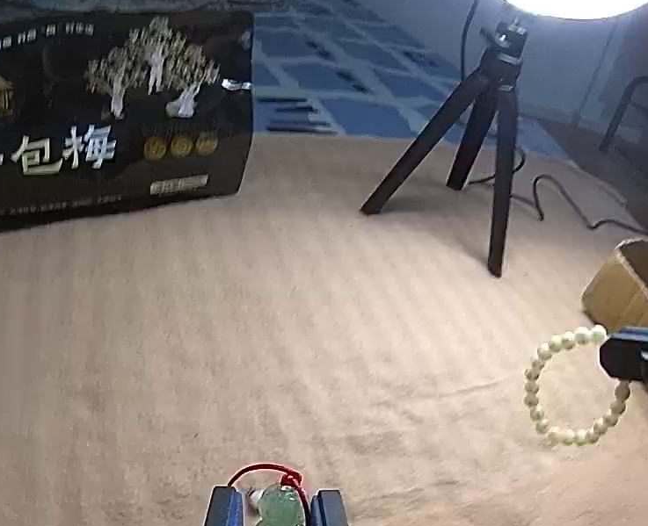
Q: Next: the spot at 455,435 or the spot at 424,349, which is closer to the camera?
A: the spot at 455,435
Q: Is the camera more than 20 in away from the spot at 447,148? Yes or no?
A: yes
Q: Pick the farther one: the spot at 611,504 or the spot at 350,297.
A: the spot at 350,297
